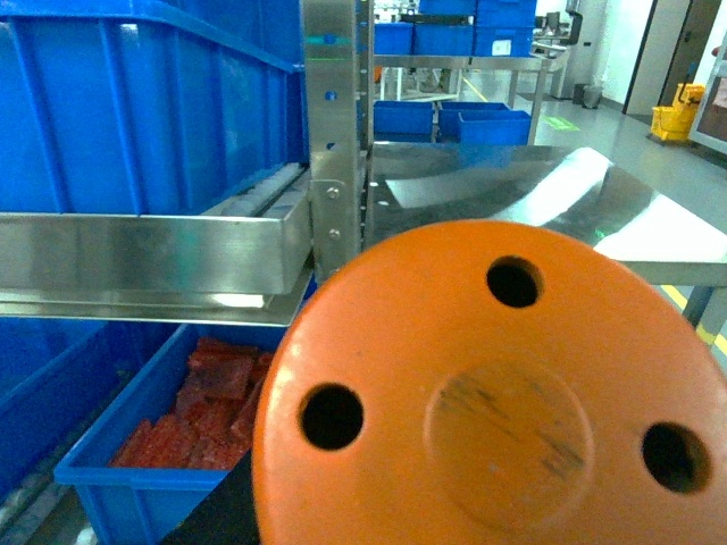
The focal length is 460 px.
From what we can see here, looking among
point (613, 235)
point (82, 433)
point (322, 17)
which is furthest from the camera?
point (82, 433)

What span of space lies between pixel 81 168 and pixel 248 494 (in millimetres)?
381

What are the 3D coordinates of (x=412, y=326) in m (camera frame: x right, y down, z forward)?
(0.006, 0.007, 0.073)

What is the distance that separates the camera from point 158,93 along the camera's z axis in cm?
35.4

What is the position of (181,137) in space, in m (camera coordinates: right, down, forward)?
(-0.162, -0.124, 0.386)

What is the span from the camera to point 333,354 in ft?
0.238

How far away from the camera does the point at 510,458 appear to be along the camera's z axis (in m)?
0.065

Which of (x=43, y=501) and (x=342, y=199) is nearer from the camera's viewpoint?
(x=342, y=199)

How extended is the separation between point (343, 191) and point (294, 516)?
45.4 cm

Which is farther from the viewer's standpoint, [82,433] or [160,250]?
[82,433]

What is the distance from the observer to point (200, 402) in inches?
35.42

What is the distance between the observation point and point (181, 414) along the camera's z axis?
0.860 m

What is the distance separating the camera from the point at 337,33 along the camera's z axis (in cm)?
41.7

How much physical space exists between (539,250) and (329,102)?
41.4 centimetres

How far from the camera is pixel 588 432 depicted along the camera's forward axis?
2.56 inches

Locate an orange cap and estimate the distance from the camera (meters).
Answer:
(487, 397), 0.068 meters

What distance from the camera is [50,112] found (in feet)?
1.135

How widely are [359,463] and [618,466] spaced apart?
1.42 inches
